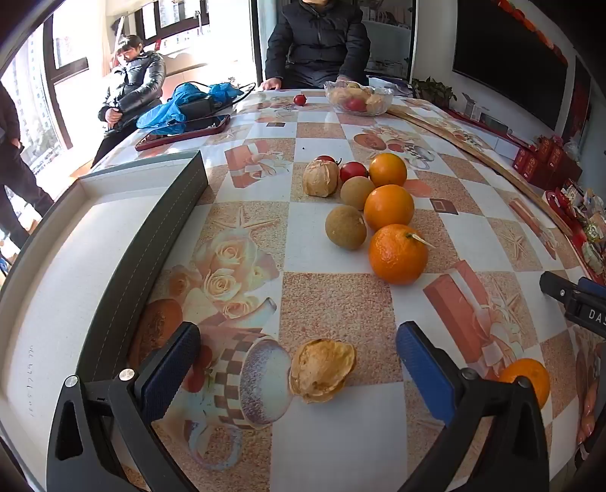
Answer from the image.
Question: What is the distance between the camera and point column 297, row 144, in cm?
Answer: ~20.5 cm

Question: What depth would a depth sensor at the camera report for point column 332, row 246, in cm?
Answer: ~12.2 cm

Question: Measure how far point column 332, row 246 and point column 414, row 310 are from each other. Give it in cm.
Answer: ~5.3 cm

Question: From where the camera is, is point column 252, row 197 the more distant one compared to point column 141, row 347? Reply YES or NO.
Answer: YES

Question: When you look at this photo, can you tell me which of the two, point column 345, row 436 or point column 414, row 310, is positioned farther away from the camera that took it?
Answer: point column 414, row 310

Question: What is the distance between the camera and point column 470, row 339, in cm?
Answer: ~8.5 cm

